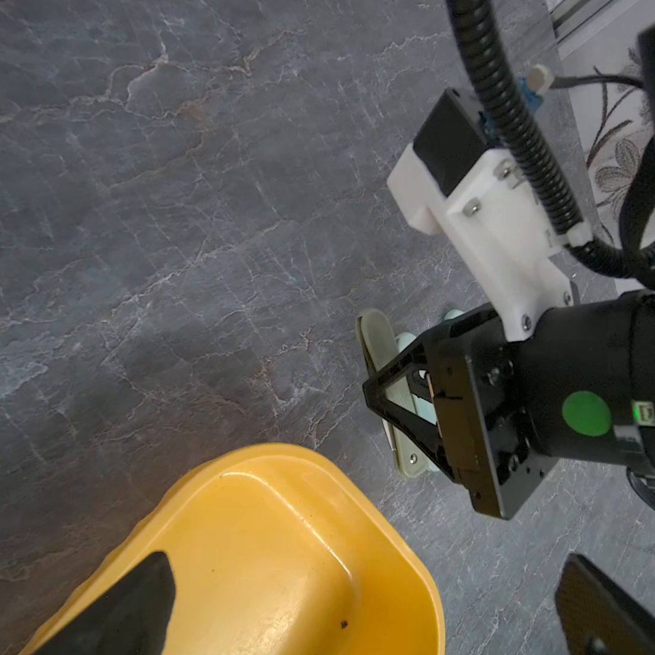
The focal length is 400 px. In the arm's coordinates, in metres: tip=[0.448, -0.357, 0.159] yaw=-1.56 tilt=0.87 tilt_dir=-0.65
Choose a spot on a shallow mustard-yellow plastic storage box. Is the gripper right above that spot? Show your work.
Shallow mustard-yellow plastic storage box: at (305, 622)
Going straight down, the gripper lands at: (205, 497)
Gap right in the picture ≈ 0.059 m
Gap up in the picture ≈ -0.070 m
Picture right, in the arm's axes = (cos(yaw), sin(yaw)) = (cos(-1.56), sin(-1.56)) = (0.011, -1.000)
Picture up, in the arm's axes = (-sin(yaw), cos(yaw)) = (1.000, 0.011)
Move = gap right × picture right + gap up × picture up = 0.059 × (0.011, -1.000) + (-0.070) × (1.000, 0.011) = (-0.069, -0.060) m
Goal = tip + move = (0.448, -0.357) + (-0.069, -0.060) = (0.379, -0.417) m
Distance to move = √((-0.069)² + (-0.060)²) = 0.091 m
Lined up (within 0.02 m)? 0.091 ≥ 0.02, so no
